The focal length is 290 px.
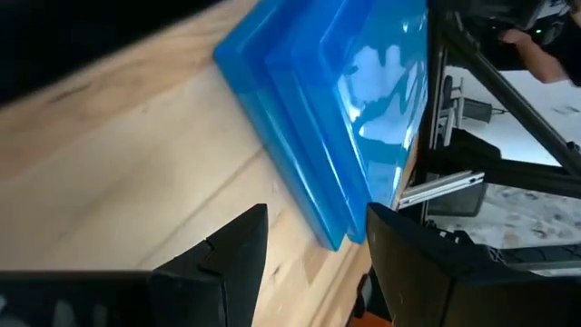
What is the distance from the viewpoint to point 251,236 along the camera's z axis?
0.078 m

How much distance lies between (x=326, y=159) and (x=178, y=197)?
7.0 cm

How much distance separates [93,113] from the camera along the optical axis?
0.252 ft

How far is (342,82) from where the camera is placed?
0.370 feet

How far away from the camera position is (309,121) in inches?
4.83

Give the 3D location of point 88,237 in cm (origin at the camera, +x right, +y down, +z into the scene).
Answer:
(-5.7, 2.0, 8.1)

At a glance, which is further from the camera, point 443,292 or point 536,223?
point 536,223

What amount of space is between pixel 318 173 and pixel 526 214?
2796 mm

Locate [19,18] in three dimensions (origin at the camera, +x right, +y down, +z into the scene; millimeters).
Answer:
(-58, -31, 62)

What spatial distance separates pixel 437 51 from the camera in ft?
1.363

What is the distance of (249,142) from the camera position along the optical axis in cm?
13.2

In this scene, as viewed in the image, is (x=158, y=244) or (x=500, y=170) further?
(x=500, y=170)

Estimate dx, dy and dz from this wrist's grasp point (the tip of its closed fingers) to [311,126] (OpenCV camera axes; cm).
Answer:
(-0.2, -3.6, 1.5)

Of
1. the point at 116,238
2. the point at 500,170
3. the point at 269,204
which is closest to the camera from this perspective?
the point at 116,238

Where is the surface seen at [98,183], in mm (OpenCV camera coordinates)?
(-54, 5, 81)

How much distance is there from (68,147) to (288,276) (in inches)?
5.81

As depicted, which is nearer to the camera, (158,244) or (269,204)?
(158,244)

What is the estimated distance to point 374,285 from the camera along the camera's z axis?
1.227 feet

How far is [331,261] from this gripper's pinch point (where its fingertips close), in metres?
0.158

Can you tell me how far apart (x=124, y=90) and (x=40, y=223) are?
0.131 feet

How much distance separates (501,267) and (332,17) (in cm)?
9.2

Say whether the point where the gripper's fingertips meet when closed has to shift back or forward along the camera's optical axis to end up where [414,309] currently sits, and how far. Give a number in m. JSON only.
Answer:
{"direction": "back", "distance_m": 0.037}

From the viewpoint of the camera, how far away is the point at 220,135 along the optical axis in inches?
4.58

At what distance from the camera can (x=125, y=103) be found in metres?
0.083

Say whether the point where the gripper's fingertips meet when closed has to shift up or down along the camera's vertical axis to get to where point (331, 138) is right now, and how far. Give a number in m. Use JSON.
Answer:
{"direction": "up", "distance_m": 0.032}

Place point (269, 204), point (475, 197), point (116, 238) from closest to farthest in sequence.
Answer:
point (116, 238) → point (269, 204) → point (475, 197)

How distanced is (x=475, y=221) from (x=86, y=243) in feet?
8.746
